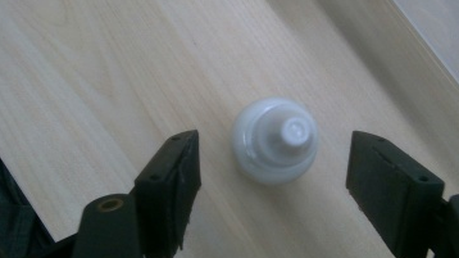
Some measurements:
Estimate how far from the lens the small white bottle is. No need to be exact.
5 inches

